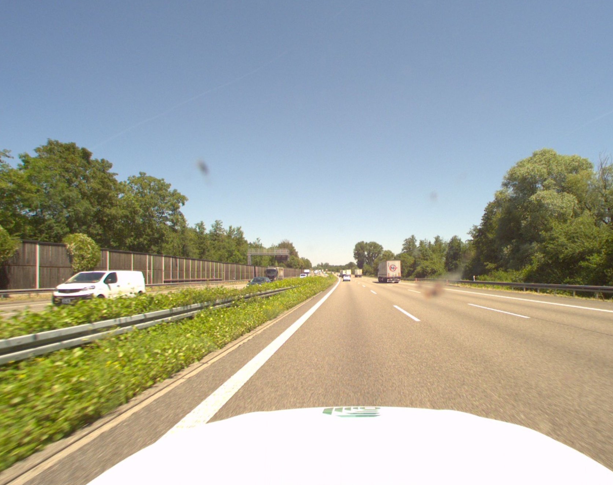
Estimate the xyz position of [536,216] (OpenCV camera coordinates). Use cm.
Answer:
(3101, -343, 4483)

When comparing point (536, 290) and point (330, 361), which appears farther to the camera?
point (536, 290)

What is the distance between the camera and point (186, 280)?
54689mm

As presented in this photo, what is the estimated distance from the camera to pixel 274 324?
36.8ft

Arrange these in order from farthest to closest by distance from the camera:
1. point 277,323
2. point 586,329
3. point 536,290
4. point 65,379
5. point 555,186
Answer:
point 555,186
point 536,290
point 277,323
point 586,329
point 65,379

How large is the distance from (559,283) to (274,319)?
77.0 ft

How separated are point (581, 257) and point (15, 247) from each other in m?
41.9

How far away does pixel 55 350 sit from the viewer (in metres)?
5.43

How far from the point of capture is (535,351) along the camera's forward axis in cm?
620

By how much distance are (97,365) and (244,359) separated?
2420 mm

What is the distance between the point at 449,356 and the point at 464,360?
0.38 metres

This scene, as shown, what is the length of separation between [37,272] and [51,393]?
3238 centimetres

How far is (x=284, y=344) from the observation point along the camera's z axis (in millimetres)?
7893

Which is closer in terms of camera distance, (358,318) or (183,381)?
(183,381)

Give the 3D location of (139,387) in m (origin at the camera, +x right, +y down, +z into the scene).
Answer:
(-2.20, 1.94, 4.92)

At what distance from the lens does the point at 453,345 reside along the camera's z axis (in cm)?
690

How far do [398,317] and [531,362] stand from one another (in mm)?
6734

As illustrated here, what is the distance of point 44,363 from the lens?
514cm

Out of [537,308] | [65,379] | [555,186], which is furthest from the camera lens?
[555,186]

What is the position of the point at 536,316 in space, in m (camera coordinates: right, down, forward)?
(7.78, 2.46, 11.00)

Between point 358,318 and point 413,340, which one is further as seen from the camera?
point 358,318

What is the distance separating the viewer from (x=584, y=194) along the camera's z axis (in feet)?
146

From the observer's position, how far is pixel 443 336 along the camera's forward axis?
7.98 metres
